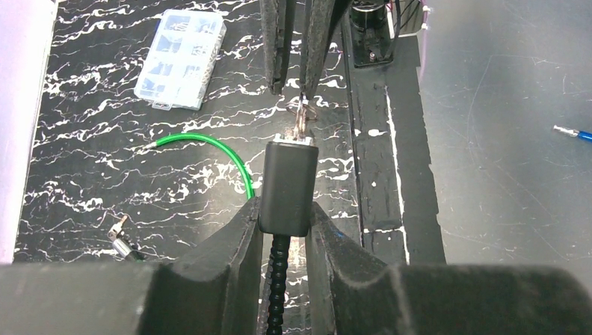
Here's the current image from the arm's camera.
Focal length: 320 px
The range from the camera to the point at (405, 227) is 51.3 cm.
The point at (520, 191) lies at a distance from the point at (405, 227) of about 18.0 cm.
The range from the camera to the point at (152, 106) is 66.4 cm.
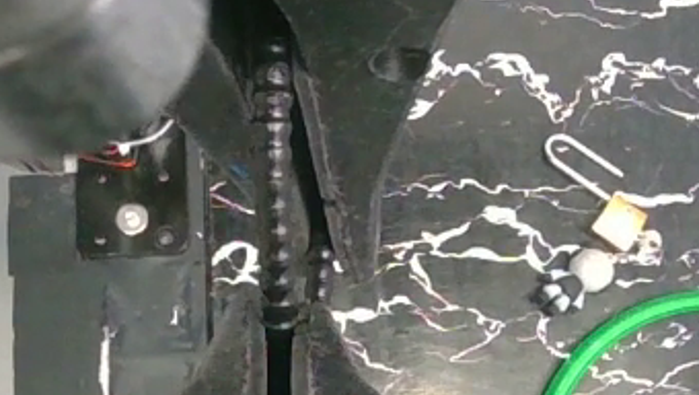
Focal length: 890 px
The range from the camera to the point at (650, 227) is 58.9 cm.
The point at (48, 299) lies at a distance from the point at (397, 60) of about 46.2 cm.
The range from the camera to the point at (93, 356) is 53.1 cm.
